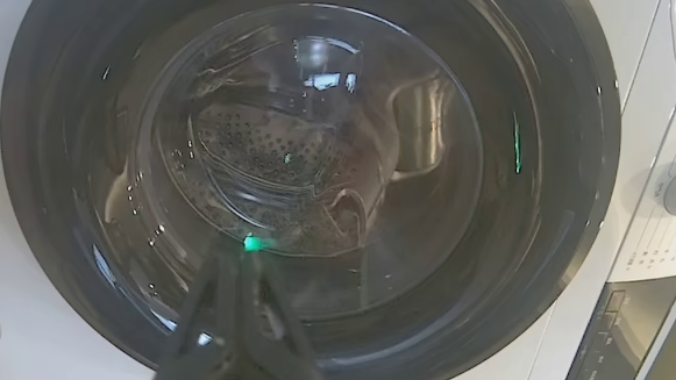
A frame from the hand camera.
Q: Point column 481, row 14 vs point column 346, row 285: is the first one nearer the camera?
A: Yes.
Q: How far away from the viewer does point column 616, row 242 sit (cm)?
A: Its depth is about 50.1 centimetres.
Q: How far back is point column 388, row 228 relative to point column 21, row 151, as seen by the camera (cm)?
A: Around 8.5 centimetres deeper.
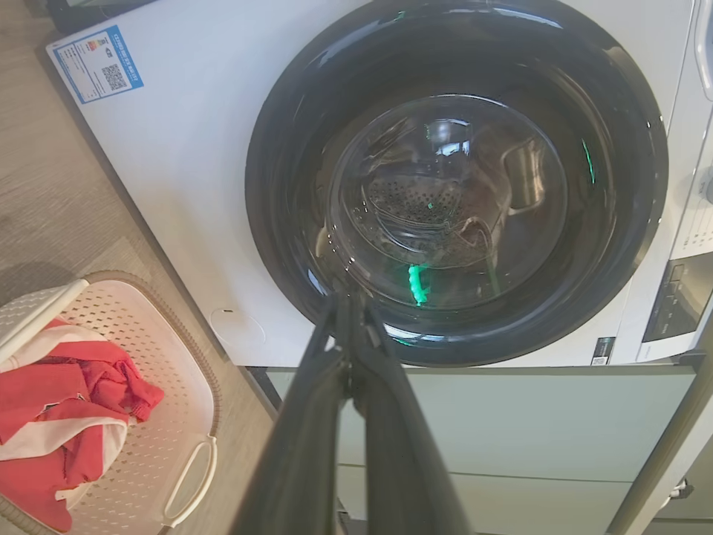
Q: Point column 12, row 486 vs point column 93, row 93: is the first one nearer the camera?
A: Yes.
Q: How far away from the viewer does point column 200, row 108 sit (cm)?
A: Its depth is about 44.5 centimetres.
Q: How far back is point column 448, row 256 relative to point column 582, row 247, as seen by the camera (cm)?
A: Around 9.2 centimetres deeper.
